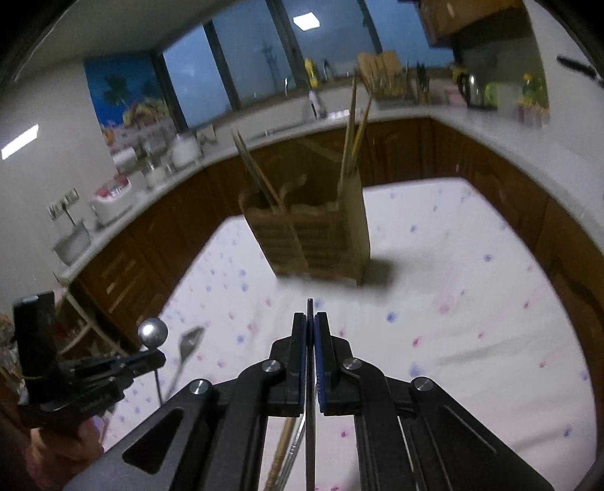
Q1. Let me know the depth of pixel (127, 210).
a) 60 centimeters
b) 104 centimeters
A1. b)

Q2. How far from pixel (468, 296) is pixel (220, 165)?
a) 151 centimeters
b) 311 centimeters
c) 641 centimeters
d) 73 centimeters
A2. a)

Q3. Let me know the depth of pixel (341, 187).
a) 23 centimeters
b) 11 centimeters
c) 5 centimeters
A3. a)

